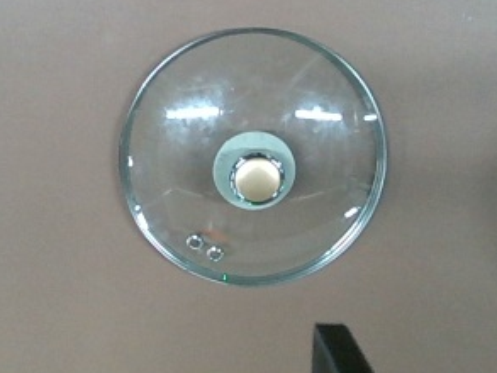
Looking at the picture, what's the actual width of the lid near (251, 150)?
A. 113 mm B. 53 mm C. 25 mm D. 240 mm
D
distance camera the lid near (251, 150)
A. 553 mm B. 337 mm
A
